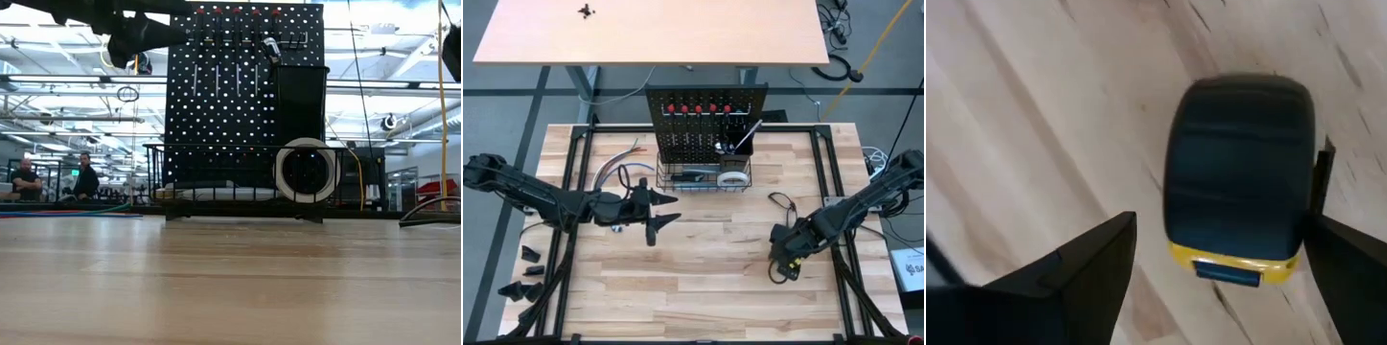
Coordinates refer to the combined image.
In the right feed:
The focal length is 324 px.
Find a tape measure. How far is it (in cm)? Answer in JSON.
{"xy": [1239, 175], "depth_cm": 10.1}
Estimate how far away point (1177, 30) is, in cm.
16.0
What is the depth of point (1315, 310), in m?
0.19
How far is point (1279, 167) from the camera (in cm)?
9.9
